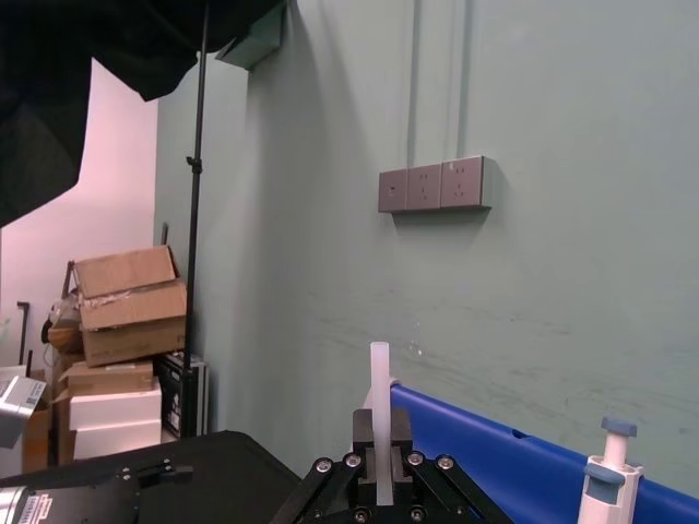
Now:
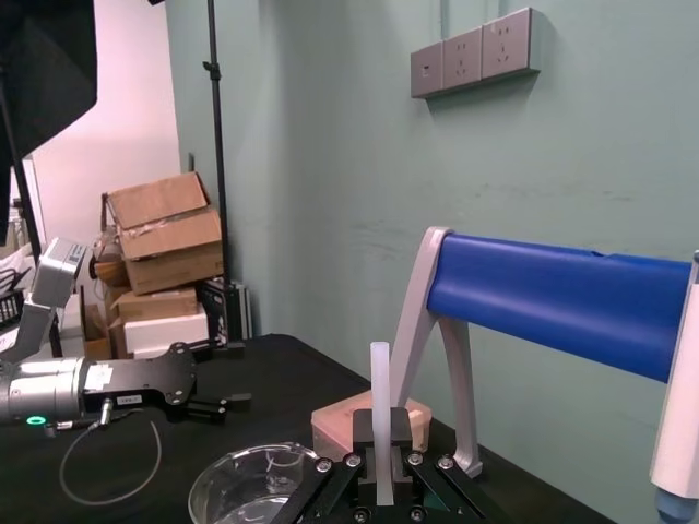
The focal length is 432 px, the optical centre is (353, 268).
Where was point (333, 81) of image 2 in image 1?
[309, 182]
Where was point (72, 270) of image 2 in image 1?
[29, 414]
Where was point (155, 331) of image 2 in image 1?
[103, 407]
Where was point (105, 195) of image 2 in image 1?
[71, 263]
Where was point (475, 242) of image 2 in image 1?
[417, 400]
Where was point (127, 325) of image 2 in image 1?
[73, 400]
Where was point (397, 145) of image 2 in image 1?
[363, 251]
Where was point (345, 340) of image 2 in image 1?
[302, 432]
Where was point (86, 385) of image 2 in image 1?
[21, 520]
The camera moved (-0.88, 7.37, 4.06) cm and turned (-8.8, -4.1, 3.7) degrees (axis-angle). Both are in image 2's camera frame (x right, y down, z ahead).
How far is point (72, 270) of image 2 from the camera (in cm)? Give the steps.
Match in image 1: (29, 414)
Lens distortion: small
Corrected for the turn = (29, 414) rotated by (8.8, 4.1, -3.7) degrees = (94, 356)
Shift in y = 356 - 270 = 86 px
Pixels from centre = 356 - 268 = 88 px
Depth = (focal length * move down - pixels from centre * move ahead) / shift = (432 * 7.37 - 88 * 4.06) / 86 = (3183.84 - 357.28) / 86 = 2826.56 / 86 = 32.9 cm
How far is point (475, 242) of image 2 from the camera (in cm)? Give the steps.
Match in image 1: (417, 400)
Lens distortion: small
Corrected for the turn = (417, 400) rotated by (8.8, 4.1, -3.7) degrees = (452, 326)
Shift in y = 326 - 242 = 84 px
Pixels from centre = 326 - 268 = 58 px
Depth = (focal length * move down - pixels from centre * move ahead) / shift = (432 * 7.37 - 58 * 4.06) / 84 = (3183.84 - 235.48) / 84 = 2948.36 / 84 = 35.1 cm
